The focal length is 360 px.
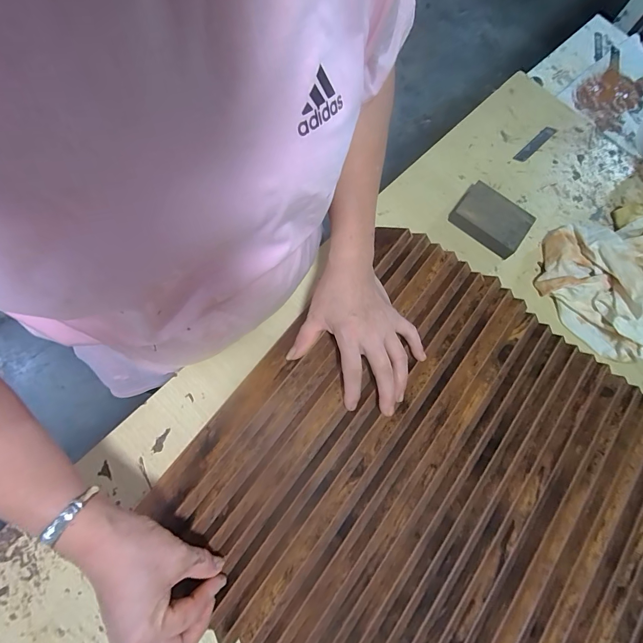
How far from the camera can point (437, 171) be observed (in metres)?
0.536

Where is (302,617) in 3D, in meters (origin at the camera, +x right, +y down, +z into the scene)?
(-0.018, 0.276, 0.341)

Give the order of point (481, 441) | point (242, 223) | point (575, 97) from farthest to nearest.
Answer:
point (575, 97), point (481, 441), point (242, 223)

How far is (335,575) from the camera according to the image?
0.351m

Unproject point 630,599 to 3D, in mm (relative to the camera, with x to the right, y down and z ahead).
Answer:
(310, 279, 358)

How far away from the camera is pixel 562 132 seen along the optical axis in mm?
577

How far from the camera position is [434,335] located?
1.379 ft

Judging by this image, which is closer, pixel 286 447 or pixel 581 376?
pixel 286 447

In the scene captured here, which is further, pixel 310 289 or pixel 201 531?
pixel 310 289

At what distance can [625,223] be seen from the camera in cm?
51.6

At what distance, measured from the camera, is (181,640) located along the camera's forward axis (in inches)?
11.90

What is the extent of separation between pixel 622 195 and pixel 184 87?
0.669 m

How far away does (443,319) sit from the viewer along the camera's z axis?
0.426 meters

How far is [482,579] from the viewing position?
35.7 cm

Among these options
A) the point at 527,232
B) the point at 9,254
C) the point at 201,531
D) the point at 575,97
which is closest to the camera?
the point at 9,254

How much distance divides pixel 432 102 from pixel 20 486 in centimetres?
205.4

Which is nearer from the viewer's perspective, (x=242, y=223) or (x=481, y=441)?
(x=242, y=223)

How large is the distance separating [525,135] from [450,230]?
233mm

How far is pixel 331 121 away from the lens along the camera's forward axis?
22.6 centimetres

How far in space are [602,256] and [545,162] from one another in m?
0.200

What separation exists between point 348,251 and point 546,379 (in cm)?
27.6

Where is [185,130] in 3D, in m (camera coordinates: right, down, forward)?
(-0.067, -0.095, 0.175)

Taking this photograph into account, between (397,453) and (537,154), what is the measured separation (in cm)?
52.1
